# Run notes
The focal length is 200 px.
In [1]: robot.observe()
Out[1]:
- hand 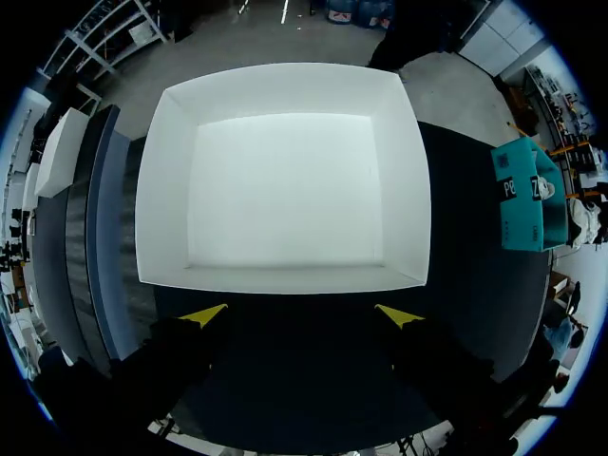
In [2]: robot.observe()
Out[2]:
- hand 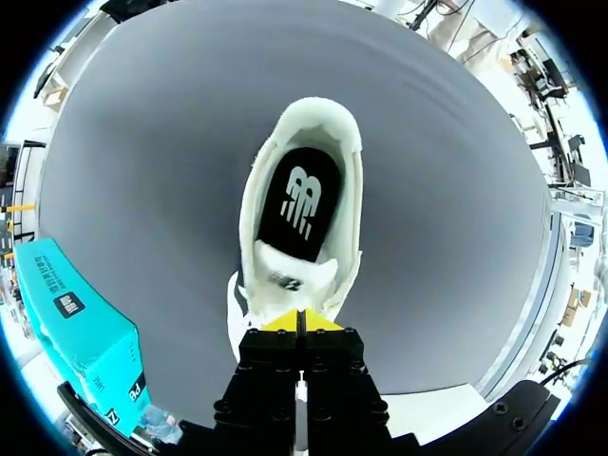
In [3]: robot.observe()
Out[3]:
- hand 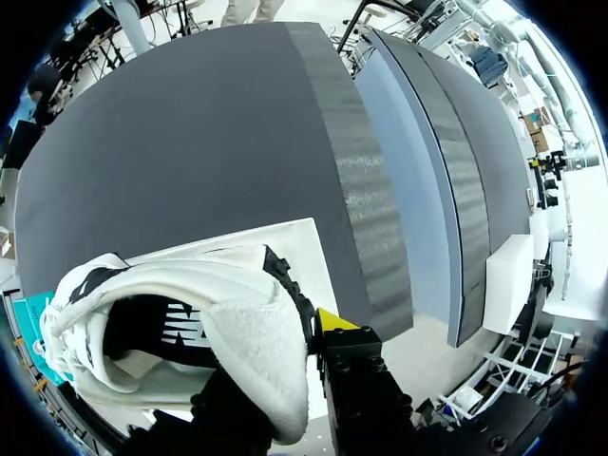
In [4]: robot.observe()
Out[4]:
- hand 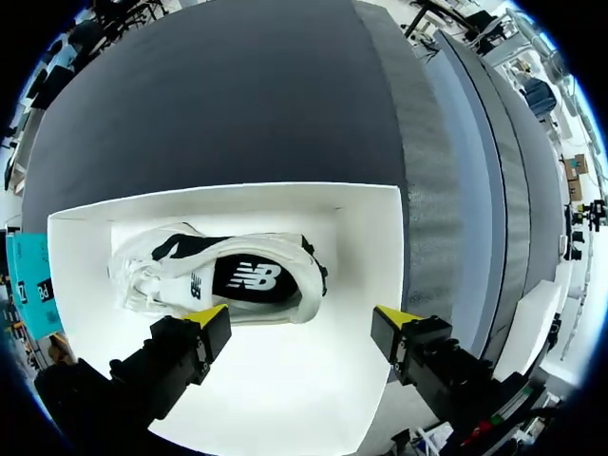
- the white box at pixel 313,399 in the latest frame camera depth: 0.243 m
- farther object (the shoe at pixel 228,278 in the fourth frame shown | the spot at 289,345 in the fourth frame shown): The spot at 289,345 in the fourth frame shown
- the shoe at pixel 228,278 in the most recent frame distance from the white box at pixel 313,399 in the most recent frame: 0.247 m
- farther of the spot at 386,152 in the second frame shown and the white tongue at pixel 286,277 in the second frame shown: The spot at 386,152 in the second frame shown
